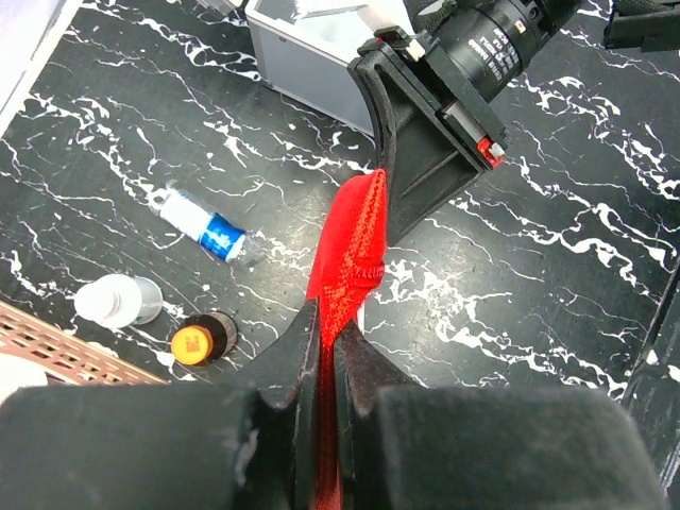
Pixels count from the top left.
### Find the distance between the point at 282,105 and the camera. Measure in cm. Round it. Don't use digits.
Forty-four centimetres.

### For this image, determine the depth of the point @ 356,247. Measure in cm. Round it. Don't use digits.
Eleven centimetres.

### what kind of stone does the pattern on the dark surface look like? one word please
marble

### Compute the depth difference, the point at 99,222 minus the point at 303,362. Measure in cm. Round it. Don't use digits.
Thirty-three centimetres.

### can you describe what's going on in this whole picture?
a robot gripper with some red fabric in its jaws is in view over a dark surface with white veins, and another black gripper or arm reaches in from the top right. a few bottles lie or stand on the left, including a clear one with a blue and white label and a dark one with an orange cap. there's also a grey-white box near the top and part of a tan basket with slots at the lower left.

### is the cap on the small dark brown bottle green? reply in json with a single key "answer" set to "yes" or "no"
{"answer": "no"}

